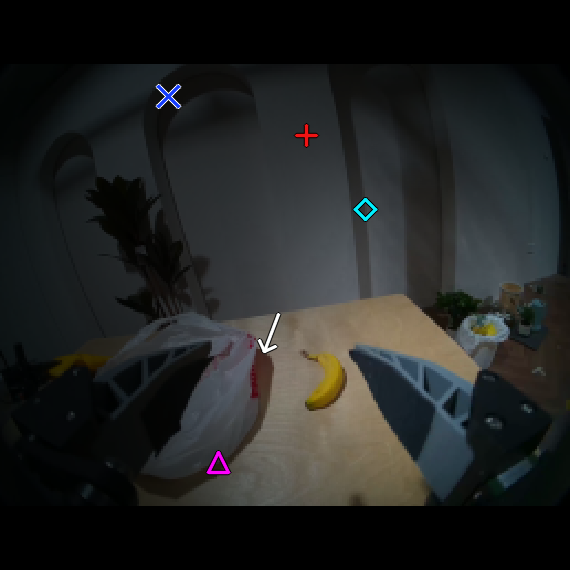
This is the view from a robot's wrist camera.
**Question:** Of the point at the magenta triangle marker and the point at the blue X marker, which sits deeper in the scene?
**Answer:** the point at the blue X marker

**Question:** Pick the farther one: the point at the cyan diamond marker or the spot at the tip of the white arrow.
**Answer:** the point at the cyan diamond marker

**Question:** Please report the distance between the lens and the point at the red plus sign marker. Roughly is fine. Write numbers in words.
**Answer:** one hundred thirty-one centimetres

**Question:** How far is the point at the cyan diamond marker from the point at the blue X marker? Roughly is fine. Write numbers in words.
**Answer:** one hundred seventy-seven centimetres

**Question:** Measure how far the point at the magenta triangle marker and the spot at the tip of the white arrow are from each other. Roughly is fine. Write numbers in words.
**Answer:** twenty-six centimetres

